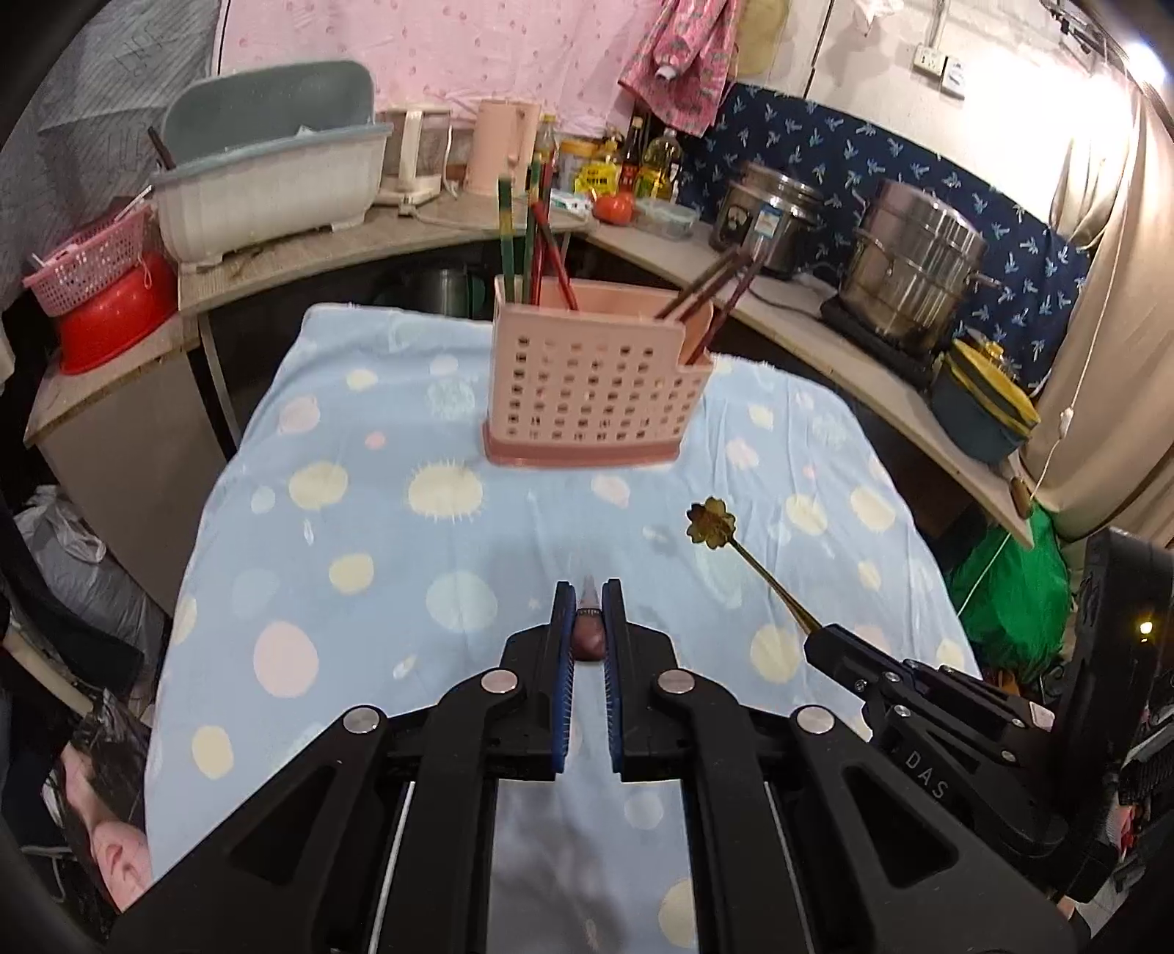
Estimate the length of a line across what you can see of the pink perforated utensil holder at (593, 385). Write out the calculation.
Real size ≈ 16.0 cm
Edges: (592, 467), (607, 282)
Size in the image = sqrt((607 - 592)^2 + (467 - 282)^2) = 186 px
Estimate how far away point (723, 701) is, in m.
0.072
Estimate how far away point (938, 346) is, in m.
0.753
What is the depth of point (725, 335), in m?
0.831
